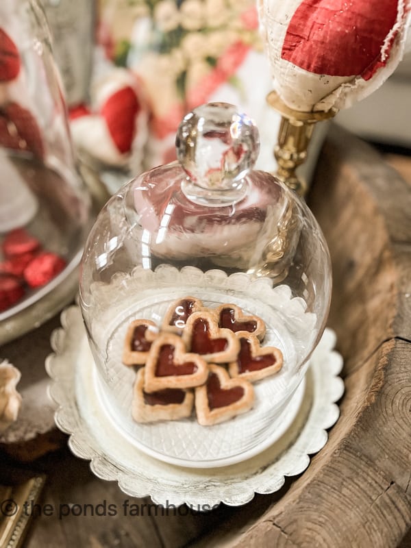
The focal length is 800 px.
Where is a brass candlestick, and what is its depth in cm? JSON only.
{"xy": [293, 140], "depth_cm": 59.6}
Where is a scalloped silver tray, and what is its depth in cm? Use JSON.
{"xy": [169, 475], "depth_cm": 54.9}
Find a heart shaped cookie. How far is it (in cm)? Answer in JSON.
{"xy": [172, 365], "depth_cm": 54.8}
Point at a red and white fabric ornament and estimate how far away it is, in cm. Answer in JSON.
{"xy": [112, 120], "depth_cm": 73.6}
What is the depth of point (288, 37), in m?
0.52
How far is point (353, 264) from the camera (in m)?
0.68
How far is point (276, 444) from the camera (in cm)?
56.6
